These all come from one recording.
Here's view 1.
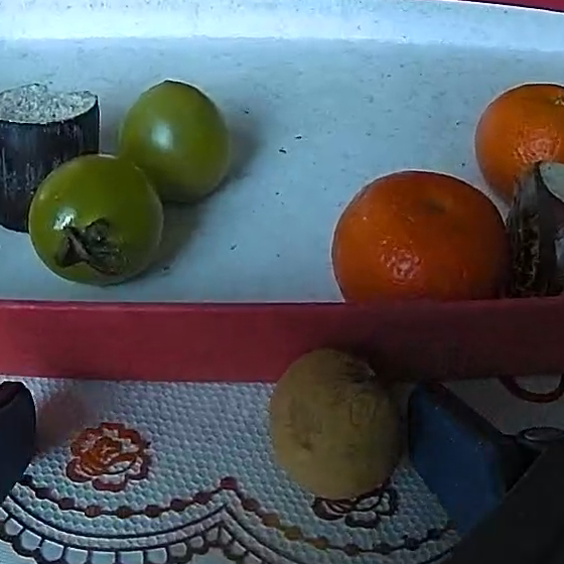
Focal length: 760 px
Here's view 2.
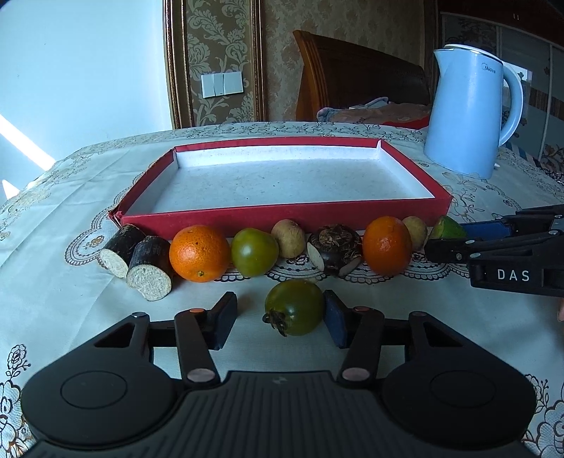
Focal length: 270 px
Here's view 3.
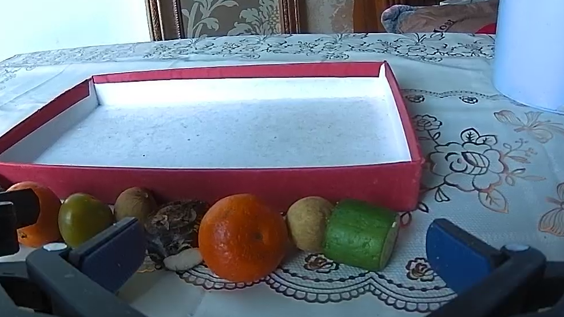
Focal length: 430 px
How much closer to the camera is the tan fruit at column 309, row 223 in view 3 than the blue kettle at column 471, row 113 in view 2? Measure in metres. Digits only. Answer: 0.111
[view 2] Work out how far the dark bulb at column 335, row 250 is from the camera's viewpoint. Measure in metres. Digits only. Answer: 0.180
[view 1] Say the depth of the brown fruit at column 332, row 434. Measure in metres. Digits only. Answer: 0.136
